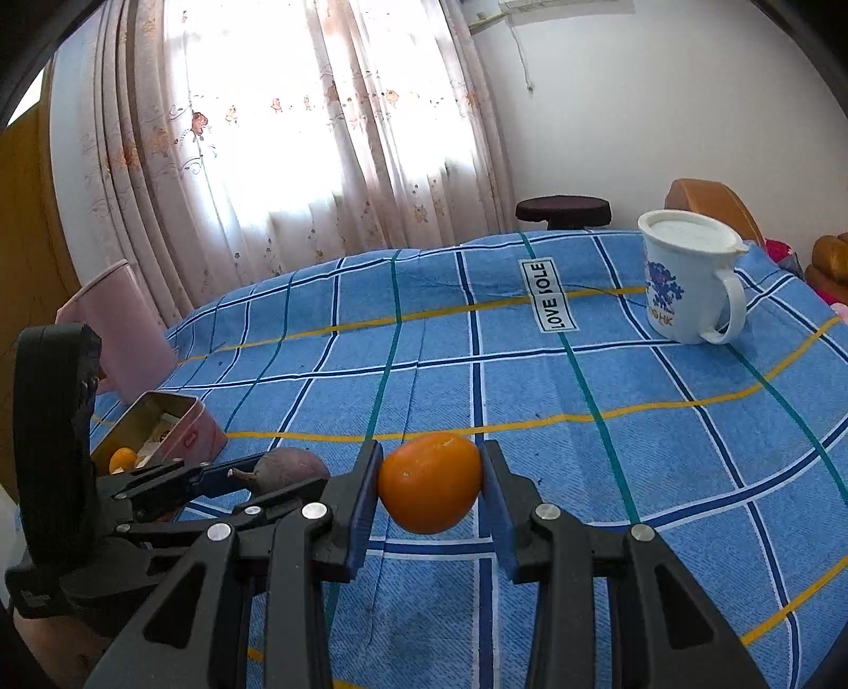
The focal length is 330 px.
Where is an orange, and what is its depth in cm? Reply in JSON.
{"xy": [431, 483], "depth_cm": 9.8}
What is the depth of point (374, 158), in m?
1.274
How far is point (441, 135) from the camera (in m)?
1.595
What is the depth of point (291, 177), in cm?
104.8
